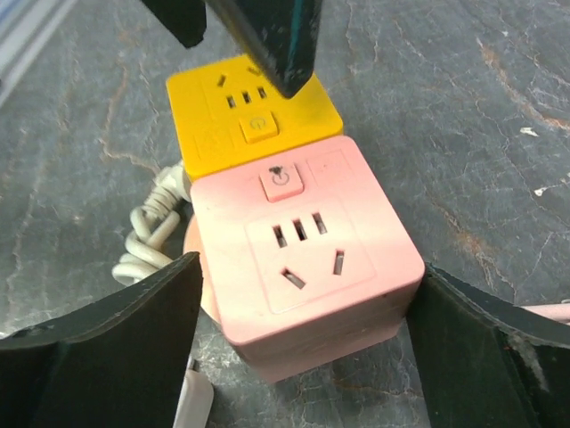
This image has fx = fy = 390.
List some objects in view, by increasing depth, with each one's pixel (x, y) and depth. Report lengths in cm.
pink power plug: [310, 263]; 10.9 cm
yellow power strip: [226, 114]; 14.4 cm
white coiled cable: [154, 221]; 21.3 cm

